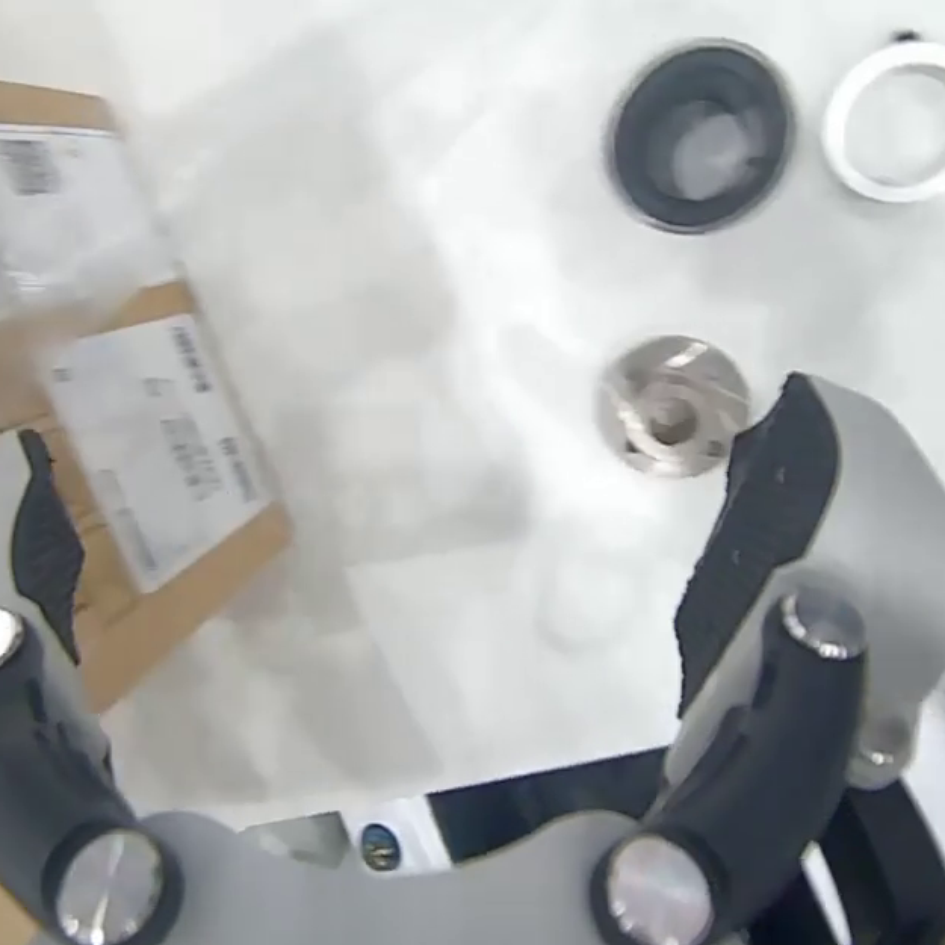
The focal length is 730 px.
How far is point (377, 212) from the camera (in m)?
0.312
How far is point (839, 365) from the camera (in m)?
0.257
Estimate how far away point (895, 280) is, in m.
0.243
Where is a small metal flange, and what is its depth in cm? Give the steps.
Position in the image: (672, 407)
Edge pixels: (599, 406), (750, 406)
Size in pixels = 750 - 599 = 151 px
True size ≈ 5.8 cm
Distance = focal length × true size / size in pixels = 730 × 5.8 / 151 = 28.0 cm
